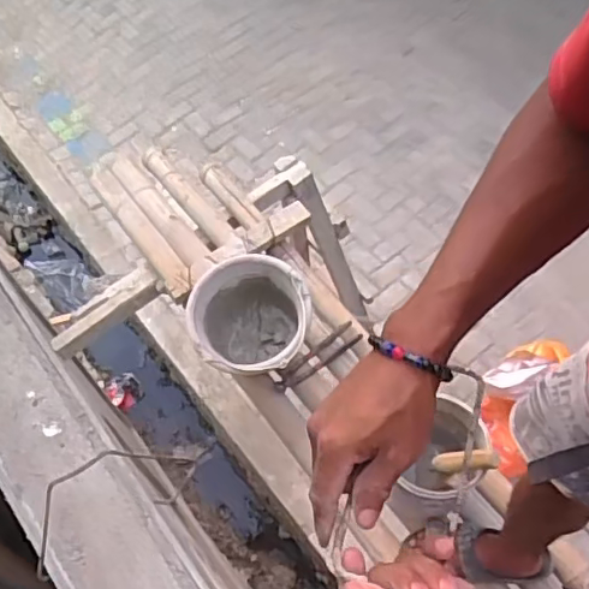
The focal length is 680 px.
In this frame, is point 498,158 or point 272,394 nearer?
point 498,158

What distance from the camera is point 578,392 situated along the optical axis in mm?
680

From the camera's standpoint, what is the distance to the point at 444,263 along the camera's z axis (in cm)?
45.9

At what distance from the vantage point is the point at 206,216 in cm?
159.6

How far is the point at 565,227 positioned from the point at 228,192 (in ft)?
4.00

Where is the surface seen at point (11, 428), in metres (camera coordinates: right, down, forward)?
(-0.376, 0.178, 0.868)

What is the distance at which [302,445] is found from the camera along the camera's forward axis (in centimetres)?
134.5

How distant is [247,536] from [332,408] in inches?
98.90

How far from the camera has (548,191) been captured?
0.44m

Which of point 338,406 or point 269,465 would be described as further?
point 269,465

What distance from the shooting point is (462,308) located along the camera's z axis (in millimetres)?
444

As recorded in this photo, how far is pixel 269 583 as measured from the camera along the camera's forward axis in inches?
105.38

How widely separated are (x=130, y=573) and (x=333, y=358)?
71.3 centimetres

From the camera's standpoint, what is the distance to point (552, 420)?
2.387ft

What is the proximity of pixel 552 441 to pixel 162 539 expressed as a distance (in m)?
0.46

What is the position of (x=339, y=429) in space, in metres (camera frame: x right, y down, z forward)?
(0.028, 0.088, 0.439)

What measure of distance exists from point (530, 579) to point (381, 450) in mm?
877

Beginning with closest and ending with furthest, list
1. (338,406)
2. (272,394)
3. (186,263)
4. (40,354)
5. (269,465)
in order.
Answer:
(338,406) → (40,354) → (272,394) → (186,263) → (269,465)

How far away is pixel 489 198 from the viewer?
0.46 meters

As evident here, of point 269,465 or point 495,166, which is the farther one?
point 269,465

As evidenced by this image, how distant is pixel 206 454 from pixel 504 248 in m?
2.59

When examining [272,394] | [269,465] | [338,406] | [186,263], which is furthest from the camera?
[269,465]

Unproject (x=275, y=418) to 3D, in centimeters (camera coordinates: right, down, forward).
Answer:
(-4.0, 25.2, 135.4)
